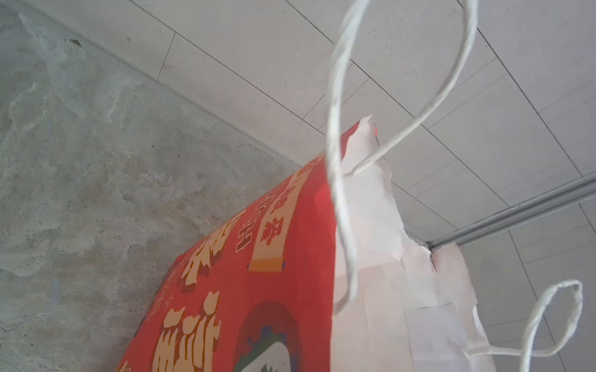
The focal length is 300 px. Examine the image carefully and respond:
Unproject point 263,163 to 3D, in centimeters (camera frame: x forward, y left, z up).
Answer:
(54.9, 6.6, 3.3)

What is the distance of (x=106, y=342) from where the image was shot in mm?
262

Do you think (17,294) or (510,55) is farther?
(510,55)

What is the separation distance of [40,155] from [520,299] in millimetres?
924

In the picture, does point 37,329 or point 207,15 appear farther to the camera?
point 207,15

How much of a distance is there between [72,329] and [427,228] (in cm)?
81.4

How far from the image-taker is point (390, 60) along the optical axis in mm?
507

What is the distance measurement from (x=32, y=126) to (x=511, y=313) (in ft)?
3.084

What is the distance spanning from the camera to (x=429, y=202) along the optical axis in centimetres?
75.8

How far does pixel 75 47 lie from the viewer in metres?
0.415

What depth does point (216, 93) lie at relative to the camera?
0.526 meters

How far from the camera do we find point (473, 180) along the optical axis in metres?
0.707

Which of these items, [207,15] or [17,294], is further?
[207,15]

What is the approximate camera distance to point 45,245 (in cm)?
27.2

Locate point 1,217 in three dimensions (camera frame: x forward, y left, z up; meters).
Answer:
(0.260, 0.281, -0.027)

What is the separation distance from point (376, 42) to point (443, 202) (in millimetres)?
435

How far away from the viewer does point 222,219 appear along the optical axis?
16.78 inches
